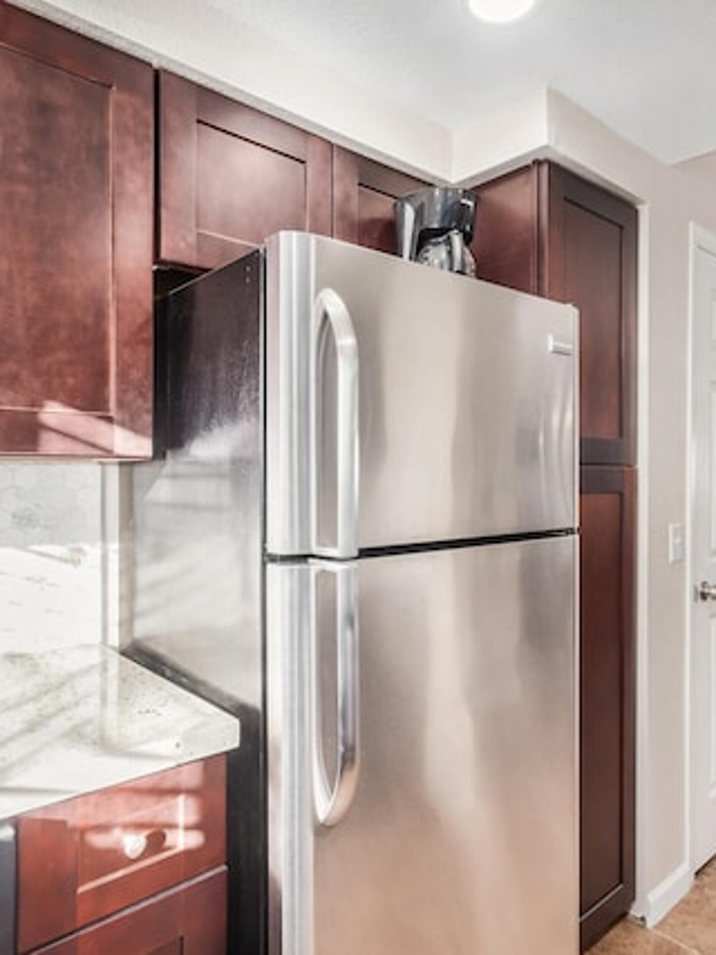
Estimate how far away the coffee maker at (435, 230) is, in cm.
163.3
